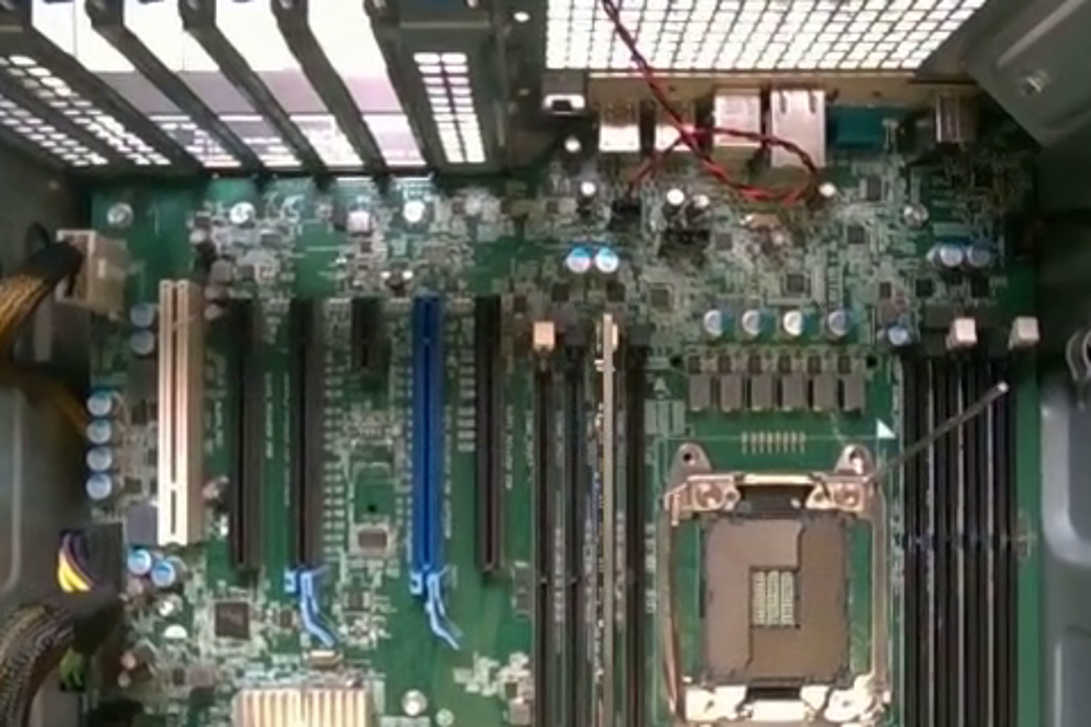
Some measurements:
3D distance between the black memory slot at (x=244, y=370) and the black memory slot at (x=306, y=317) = 0.03 meters
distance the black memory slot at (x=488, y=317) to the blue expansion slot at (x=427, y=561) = 0.08 meters
